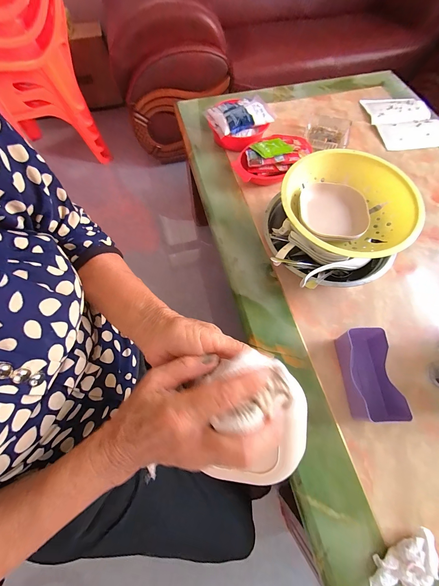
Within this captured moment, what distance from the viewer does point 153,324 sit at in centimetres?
24.0

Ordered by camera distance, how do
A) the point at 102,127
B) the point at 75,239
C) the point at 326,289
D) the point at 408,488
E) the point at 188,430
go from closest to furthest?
the point at 188,430
the point at 75,239
the point at 408,488
the point at 326,289
the point at 102,127

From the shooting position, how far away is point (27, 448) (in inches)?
8.83

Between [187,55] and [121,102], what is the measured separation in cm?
60.0

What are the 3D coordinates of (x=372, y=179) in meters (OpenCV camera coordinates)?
(0.310, -0.229, 0.506)

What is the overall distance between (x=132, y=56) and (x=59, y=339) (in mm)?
1689

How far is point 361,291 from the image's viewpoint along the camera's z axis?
0.53 m

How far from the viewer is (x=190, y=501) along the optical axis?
37.5 centimetres

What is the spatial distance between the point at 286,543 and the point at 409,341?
68.7 cm

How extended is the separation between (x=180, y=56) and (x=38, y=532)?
1585mm

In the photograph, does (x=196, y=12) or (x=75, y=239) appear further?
(x=196, y=12)

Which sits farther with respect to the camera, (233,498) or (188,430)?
(233,498)

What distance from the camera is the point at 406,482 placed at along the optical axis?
1.262ft

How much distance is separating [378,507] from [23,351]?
0.51m

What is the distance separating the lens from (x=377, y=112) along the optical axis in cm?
77.4

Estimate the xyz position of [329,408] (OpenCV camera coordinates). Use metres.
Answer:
(0.188, 0.197, 0.426)

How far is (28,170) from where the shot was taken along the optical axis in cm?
21.2

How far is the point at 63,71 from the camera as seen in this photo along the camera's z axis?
3.357ft

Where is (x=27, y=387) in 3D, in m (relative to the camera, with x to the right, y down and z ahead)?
(-0.151, 0.074, 0.197)

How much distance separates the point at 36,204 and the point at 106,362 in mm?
177

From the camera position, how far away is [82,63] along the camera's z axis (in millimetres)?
1416

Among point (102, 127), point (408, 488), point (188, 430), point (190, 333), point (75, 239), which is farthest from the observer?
point (102, 127)
